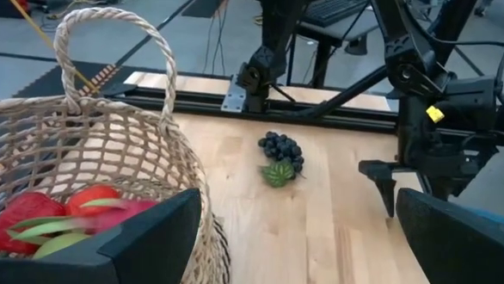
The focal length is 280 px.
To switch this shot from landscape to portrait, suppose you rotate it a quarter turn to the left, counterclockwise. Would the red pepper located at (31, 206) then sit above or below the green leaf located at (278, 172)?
below
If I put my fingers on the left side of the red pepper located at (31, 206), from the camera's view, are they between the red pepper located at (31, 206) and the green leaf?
no
